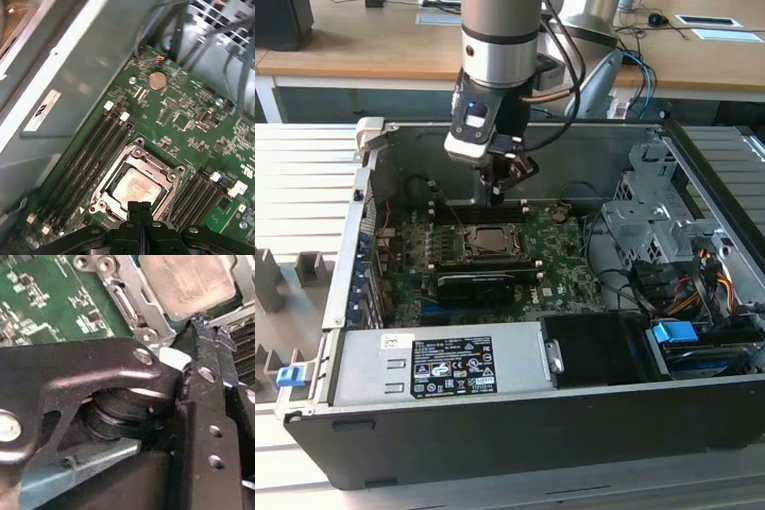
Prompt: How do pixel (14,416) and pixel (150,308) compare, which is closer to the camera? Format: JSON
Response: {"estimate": "pixel (14,416)"}

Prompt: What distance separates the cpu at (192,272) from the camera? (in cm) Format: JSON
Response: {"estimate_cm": 21}

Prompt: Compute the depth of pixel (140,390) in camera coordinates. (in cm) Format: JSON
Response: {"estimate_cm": 11}

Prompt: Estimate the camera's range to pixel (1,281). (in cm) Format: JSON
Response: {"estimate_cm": 23}

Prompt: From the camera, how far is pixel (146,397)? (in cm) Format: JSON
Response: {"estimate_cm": 11}

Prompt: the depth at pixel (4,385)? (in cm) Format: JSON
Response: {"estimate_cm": 8}

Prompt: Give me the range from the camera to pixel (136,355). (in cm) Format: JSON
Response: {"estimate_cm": 11}

